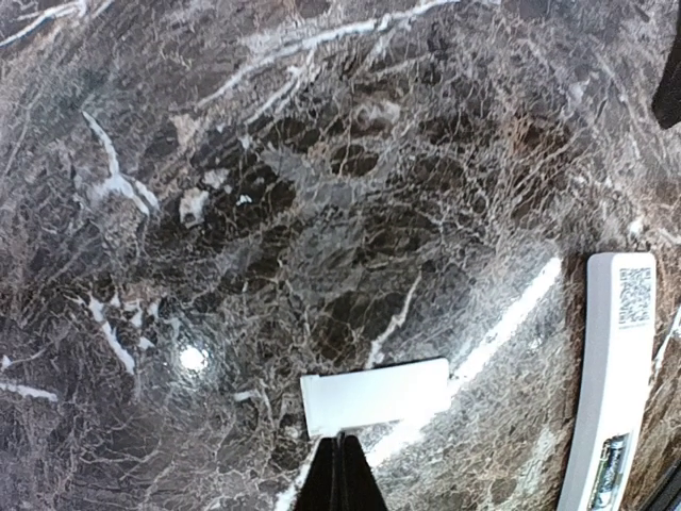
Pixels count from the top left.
Q: distance between point 353,328 and point 605,97? In mm, please. Tell me briefly.
Close to 191 mm.
From where this photo was taken, how far away is point 123,309? In mm, please. Tell me briefly.
It's 143 mm away.
Camera distance of point 605,97? In mm, please. Tell me briefly.
Estimated at 154 mm.
Is the camera more than 200 mm away from point 251,263? Answer yes or no.
No
Distance of point 353,328 from the lens? In mm, please. Tell me briefly.
Close to 145 mm.
